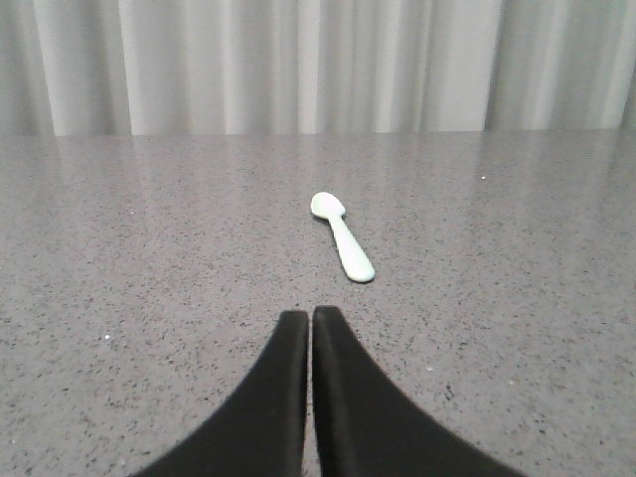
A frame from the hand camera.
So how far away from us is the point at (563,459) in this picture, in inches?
Depth: 8.8 in.
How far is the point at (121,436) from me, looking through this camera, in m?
Estimated at 0.232 m.
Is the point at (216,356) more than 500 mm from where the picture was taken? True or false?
false
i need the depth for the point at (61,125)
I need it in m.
About 0.754 m from the camera.
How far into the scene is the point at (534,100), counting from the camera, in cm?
81.8 cm or so.
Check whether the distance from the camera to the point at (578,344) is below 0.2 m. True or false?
false
